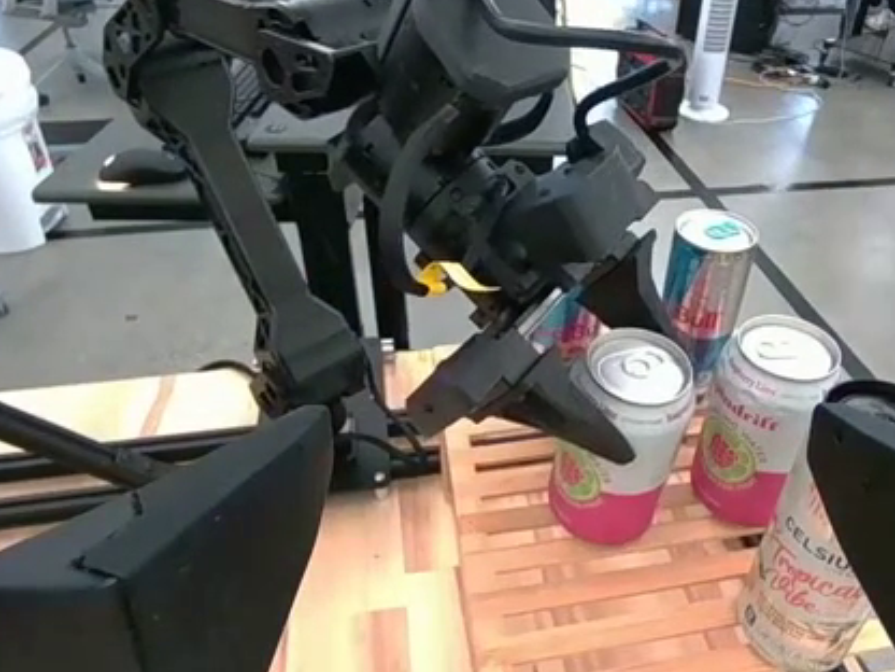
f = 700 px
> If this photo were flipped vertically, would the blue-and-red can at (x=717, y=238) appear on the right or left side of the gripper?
right
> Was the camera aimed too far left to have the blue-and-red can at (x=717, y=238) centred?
yes
